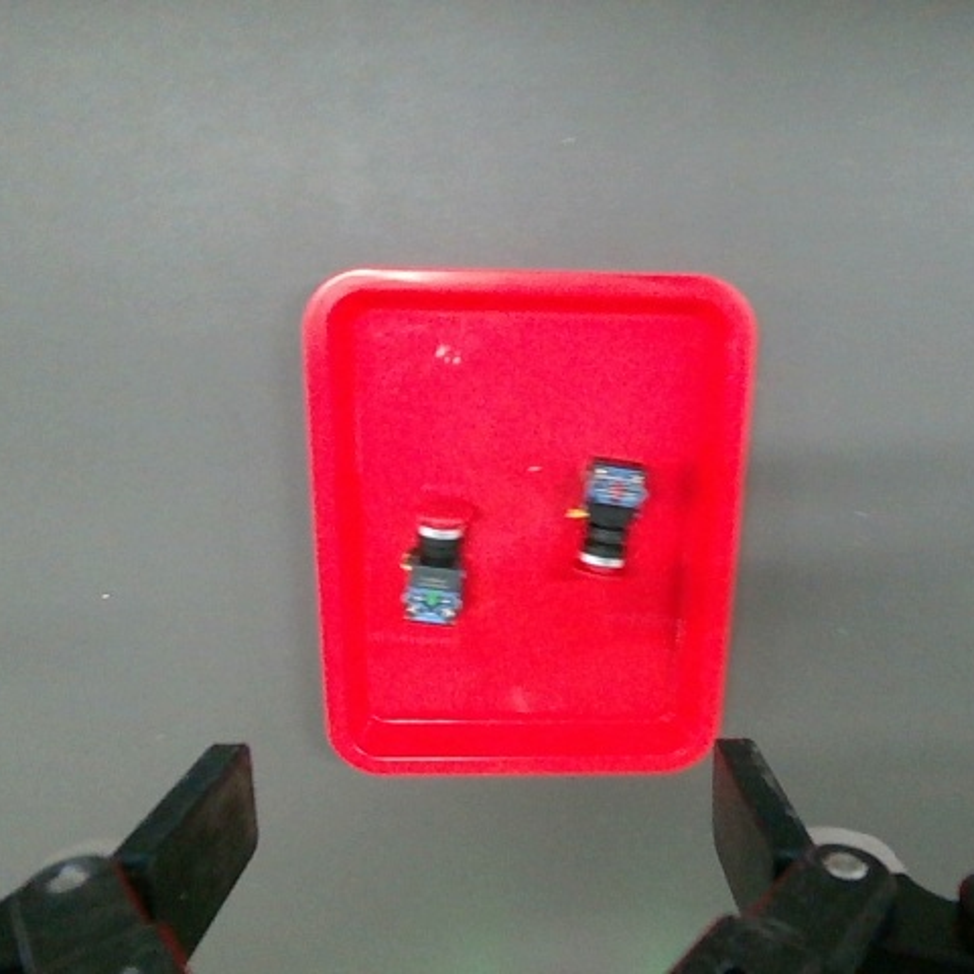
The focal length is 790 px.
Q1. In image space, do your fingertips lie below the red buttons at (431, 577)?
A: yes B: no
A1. A

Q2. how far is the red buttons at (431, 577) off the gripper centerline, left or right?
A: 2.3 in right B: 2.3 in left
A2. B

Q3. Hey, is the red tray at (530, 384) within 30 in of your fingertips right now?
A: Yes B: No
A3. A

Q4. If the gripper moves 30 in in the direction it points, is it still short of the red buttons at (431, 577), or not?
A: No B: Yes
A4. A

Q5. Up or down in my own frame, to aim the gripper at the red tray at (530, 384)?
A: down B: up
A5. B

